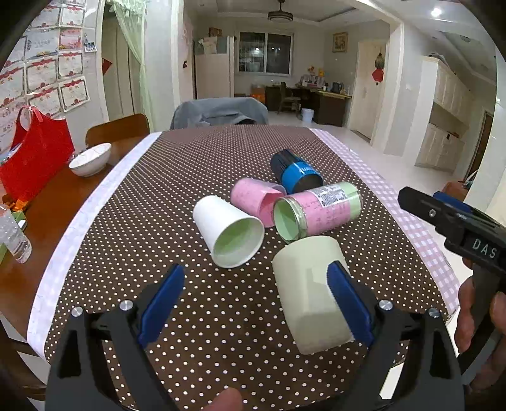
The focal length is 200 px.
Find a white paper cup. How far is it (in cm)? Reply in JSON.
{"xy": [232, 234], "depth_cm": 25.4}
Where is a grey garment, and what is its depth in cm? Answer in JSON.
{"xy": [224, 110], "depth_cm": 89.3}
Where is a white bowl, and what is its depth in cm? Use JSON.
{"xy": [92, 160], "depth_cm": 40.8}
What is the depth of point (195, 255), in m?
0.251
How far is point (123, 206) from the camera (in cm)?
32.5
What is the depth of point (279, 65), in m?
3.891
